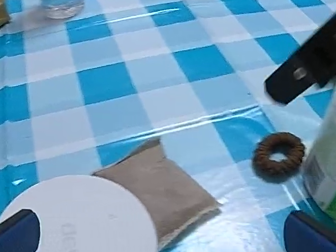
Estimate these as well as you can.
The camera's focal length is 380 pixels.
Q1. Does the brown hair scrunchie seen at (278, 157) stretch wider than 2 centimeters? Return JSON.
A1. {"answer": true}

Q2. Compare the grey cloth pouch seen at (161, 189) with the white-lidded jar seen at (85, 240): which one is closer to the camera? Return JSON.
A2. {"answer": "white-lidded jar"}

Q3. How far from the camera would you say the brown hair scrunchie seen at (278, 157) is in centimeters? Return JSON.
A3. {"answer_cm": 33}

